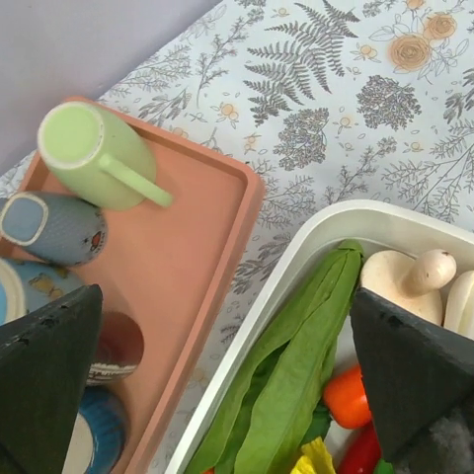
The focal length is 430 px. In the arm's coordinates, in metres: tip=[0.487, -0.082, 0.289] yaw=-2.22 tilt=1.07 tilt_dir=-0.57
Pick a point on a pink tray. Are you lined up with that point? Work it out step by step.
Pink tray: at (161, 271)
Going straight down, the gripper lands at: (262, 311)
Error right in the picture ~ -0.103 m
Error up in the picture ~ 0.041 m
Picture right, in the arm's axes = (cos(yaw), sin(yaw)) = (cos(-2.22), sin(-2.22)) = (-0.605, -0.797)
Picture up, in the arm's axes = (-sin(yaw), cos(yaw)) = (0.797, -0.605)
Move = error right * picture right + error up * picture up = -0.103 * (-0.605, -0.797) + 0.041 * (0.797, -0.605) = (0.095, 0.057) m
Target = tip + move = (0.487, -0.082) + (0.095, 0.057) = (0.582, -0.025) m
Distance to move = sqrt(0.095**2 + 0.057**2) = 0.111 m
Lined up (within 0.02 m)? 0.111 >= 0.02, so no
